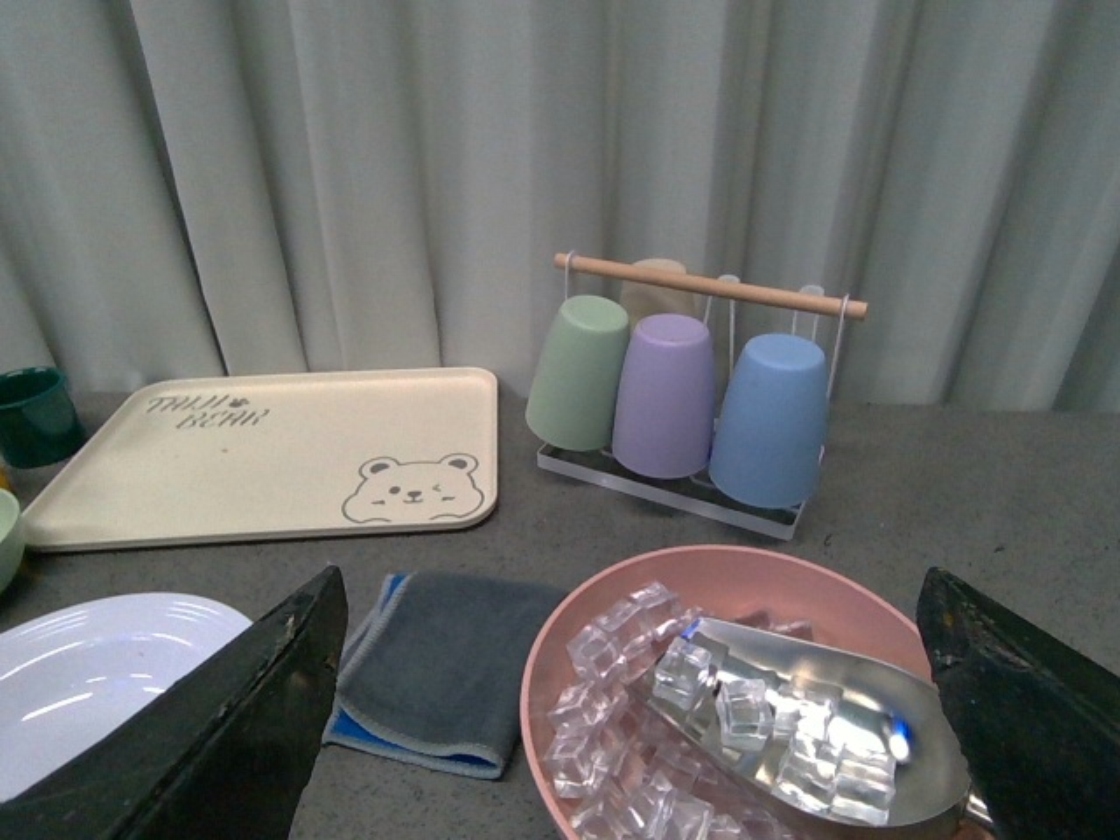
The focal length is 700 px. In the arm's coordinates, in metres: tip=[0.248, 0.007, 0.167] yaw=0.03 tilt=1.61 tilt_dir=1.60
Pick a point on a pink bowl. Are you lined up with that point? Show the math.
Pink bowl: at (732, 581)
Where the gripper would land if lowered straight down: below the image
Gap right in the image ≈ 0.081 m
Gap up in the image ≈ 0.228 m
Image right, in the arm's axes = (cos(yaw), sin(yaw)) = (cos(0.03), sin(0.03)) = (1.000, 0.030)
Image up, in the arm's axes = (-sin(yaw), cos(yaw)) = (-0.030, 1.000)
Move = gap right × image right + gap up × image up = 0.081 × (1.000, 0.030) + 0.228 × (-0.030, 1.000) = (0.074, 0.230) m
New position = tip + move = (0.248, 0.007) + (0.074, 0.230) = (0.322, 0.237) m
Length of the move = √(0.074² + 0.230²) = 0.242 m
Lined up (within 0.02 m)? 0.242 ≥ 0.02, so no
